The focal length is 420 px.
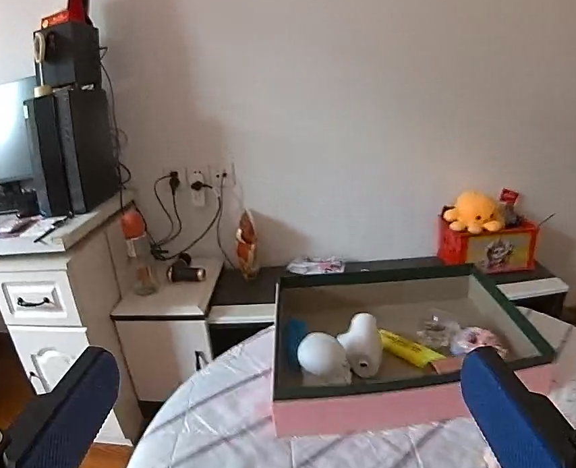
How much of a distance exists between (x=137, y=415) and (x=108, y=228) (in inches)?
24.78

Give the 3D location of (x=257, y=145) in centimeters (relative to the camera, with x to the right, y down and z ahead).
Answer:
(-10.0, -29.5, 136.5)

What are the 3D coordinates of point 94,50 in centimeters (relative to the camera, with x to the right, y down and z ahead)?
(-62.4, -59.0, 114.2)

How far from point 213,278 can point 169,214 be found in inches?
11.43

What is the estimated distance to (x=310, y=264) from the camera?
4.711ft

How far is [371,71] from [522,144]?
0.638 meters

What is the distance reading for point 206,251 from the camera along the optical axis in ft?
4.809

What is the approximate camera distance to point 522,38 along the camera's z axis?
124.3 cm

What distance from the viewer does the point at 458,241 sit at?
49.90 inches

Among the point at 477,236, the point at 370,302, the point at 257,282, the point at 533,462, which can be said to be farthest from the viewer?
the point at 257,282

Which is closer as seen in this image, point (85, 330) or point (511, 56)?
point (85, 330)

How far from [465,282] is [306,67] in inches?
38.63

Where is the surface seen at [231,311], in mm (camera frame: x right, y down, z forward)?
(-164, 228, 1197)

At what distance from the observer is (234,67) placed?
4.224 ft

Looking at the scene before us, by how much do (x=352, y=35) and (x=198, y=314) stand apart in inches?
39.57

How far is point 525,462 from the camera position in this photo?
0.220ft

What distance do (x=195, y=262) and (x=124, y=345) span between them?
397 millimetres

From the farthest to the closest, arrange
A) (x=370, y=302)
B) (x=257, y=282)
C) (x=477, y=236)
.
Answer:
(x=257, y=282), (x=477, y=236), (x=370, y=302)

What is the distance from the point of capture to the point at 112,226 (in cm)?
118.3

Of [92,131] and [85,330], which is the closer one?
[85,330]

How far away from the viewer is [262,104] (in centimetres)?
132.5

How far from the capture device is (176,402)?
39.9 cm

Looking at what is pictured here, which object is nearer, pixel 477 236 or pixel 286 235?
pixel 477 236
